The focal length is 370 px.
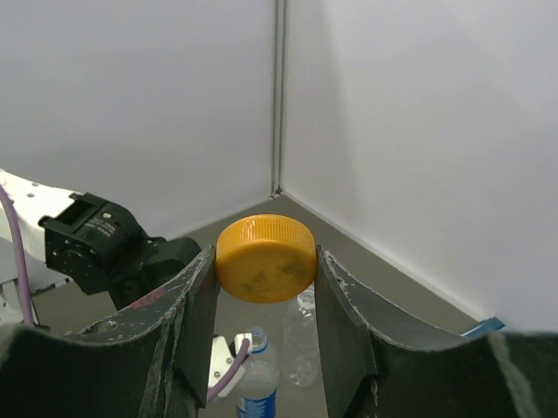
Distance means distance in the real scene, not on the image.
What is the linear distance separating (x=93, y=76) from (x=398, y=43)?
2.022ft

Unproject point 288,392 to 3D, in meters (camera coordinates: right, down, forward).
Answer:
(0.016, 0.310, 0.614)

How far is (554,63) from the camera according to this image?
54.8cm

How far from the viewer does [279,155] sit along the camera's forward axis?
114.1 centimetres

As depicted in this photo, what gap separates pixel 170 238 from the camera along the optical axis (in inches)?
38.29

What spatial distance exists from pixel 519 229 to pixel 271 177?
70.7cm

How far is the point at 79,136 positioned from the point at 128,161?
120 millimetres

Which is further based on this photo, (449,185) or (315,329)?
(449,185)

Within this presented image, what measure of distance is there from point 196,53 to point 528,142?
2.297 feet

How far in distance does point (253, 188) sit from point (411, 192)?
1.648 ft

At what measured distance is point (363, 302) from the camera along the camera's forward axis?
0.303 feet

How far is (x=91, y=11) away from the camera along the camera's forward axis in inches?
26.56

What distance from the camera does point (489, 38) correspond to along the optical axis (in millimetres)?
602

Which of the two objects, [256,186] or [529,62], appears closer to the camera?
[529,62]

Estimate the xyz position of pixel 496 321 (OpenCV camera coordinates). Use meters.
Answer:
(0.448, 0.232, 0.745)

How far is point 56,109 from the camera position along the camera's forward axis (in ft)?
2.329

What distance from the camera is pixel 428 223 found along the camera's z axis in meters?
0.815

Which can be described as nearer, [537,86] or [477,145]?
[537,86]

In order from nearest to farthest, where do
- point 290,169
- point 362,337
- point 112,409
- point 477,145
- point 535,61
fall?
point 112,409 < point 362,337 < point 535,61 < point 477,145 < point 290,169

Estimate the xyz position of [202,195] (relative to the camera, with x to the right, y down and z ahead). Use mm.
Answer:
(-216, -40, 1035)

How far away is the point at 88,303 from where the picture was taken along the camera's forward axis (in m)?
0.762

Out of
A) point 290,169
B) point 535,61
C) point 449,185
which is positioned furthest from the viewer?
point 290,169
